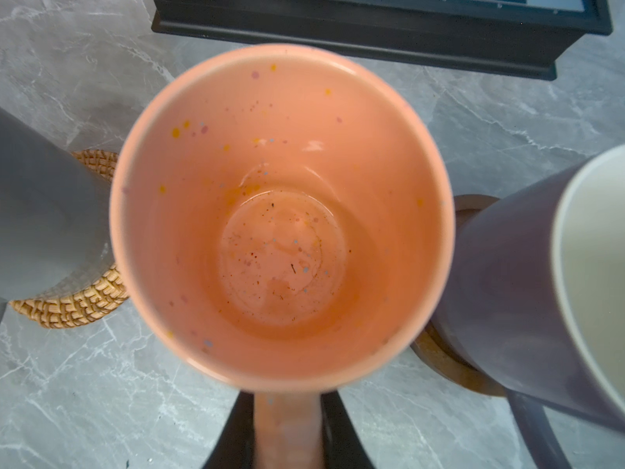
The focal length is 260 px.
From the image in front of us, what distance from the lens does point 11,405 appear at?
0.450ft

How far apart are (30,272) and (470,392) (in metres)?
0.237

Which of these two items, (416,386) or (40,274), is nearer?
(40,274)

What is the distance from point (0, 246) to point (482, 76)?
0.303m

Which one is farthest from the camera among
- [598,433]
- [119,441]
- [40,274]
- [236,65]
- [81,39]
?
[81,39]

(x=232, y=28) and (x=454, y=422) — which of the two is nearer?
(x=454, y=422)

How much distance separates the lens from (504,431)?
0.163m

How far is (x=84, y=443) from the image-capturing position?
13.8 centimetres

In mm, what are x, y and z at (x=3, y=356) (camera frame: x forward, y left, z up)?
(141, 184, -68)

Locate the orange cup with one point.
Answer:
[282, 215]

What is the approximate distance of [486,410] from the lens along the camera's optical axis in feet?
0.538

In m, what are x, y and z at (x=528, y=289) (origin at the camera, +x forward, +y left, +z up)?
(0.088, -0.066, -0.016)

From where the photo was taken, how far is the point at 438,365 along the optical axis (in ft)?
0.514

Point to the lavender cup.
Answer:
(572, 284)

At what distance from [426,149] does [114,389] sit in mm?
193

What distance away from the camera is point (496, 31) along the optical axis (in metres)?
0.188

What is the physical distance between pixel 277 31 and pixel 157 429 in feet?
0.853

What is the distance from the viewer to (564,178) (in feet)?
0.300

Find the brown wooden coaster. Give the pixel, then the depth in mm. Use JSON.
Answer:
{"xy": [446, 366], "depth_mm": 157}

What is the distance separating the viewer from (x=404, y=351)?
16.6 centimetres
